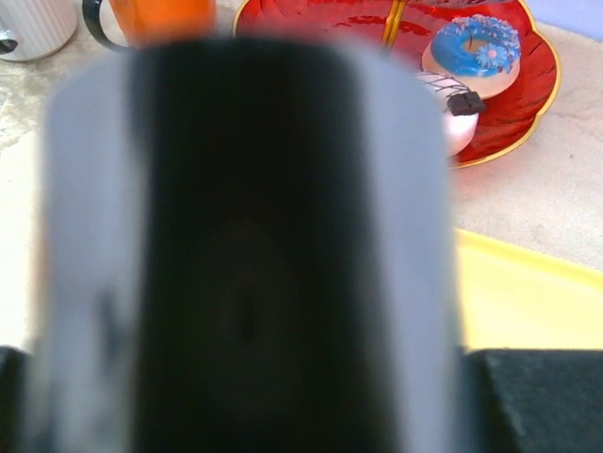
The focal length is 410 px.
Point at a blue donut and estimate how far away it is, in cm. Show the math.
Position in the image: (487, 61)
Edge pixels: (431, 45), (519, 45)
Size in the image = 519 - 431 = 88 px
Actual size ≈ 6.3 cm
Depth = focal length * actual size / size in the image = 410 * 6.3 / 88 = 29.4 cm
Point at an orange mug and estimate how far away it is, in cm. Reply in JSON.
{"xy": [154, 21], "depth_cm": 30.9}
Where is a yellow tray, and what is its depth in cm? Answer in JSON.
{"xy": [540, 302], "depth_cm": 24.3}
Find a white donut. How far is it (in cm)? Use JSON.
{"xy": [446, 87], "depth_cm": 28.6}
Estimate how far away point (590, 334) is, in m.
0.233
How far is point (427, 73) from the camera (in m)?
0.299
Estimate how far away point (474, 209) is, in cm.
27.6
